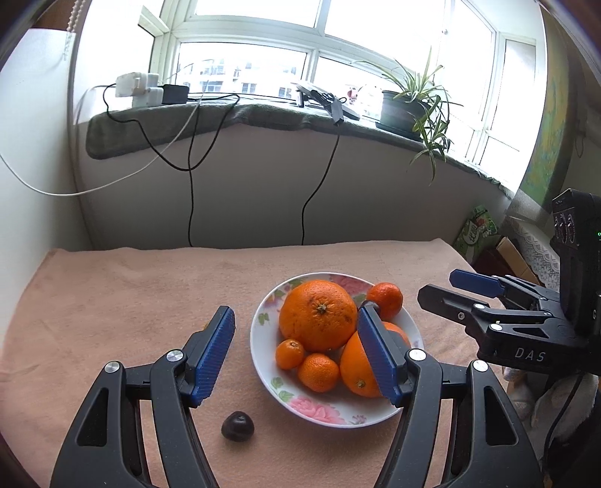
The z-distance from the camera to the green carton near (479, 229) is 645 mm.
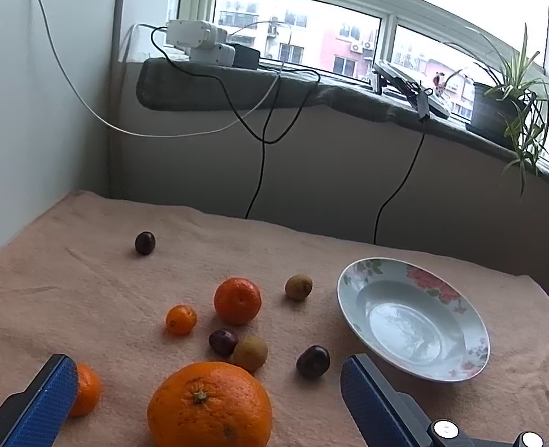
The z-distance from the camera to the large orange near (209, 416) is 159 mm.
